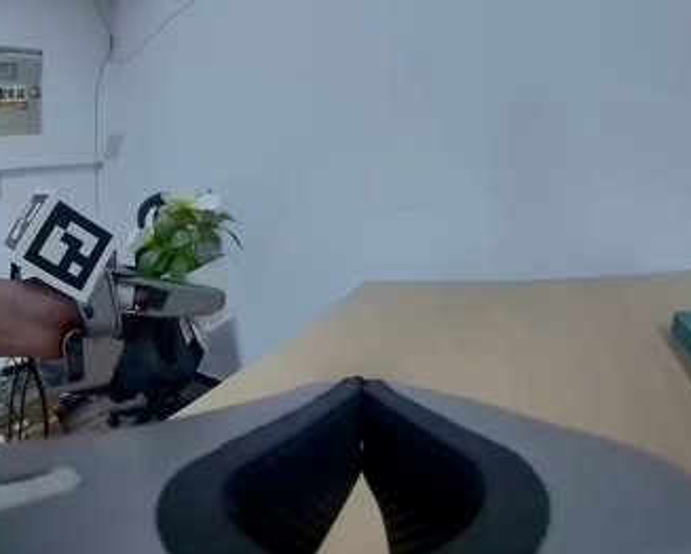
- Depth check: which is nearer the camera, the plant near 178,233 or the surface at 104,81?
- The plant near 178,233.
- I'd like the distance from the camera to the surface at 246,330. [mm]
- 1472 millimetres.
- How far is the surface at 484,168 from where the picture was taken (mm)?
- 778 millimetres.
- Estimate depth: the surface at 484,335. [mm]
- 559 millimetres.
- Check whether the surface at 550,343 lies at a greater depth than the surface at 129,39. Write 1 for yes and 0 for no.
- 0
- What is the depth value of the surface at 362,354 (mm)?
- 575 millimetres.
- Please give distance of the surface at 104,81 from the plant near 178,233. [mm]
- 2194 millimetres.
